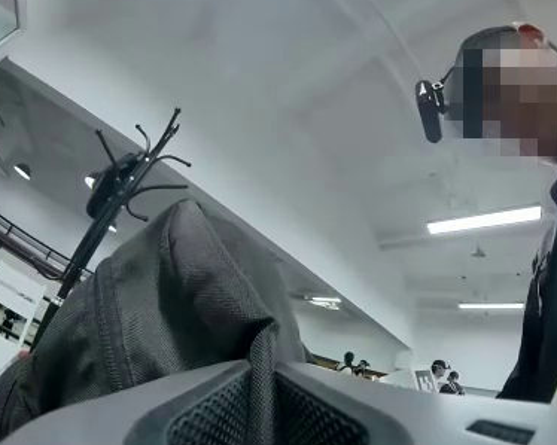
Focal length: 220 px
Could you estimate how far the black coat rack at (134, 176) is from the camera?
Answer: approx. 0.68m
In this picture, how far from the camera is the surface at (314, 136)?
Answer: approx. 2.96m
distance camera the surface at (128, 143)
Answer: approx. 1.71m
quick q: the surface at (286, 249) farther from cam than the surface at (382, 363)? Answer yes or no.
Answer: no
I want the one farther from the camera, the surface at (107, 173) or the surface at (417, 325).
Answer: the surface at (417, 325)
camera to the surface at (103, 179) distance pls
Answer: approx. 0.61m
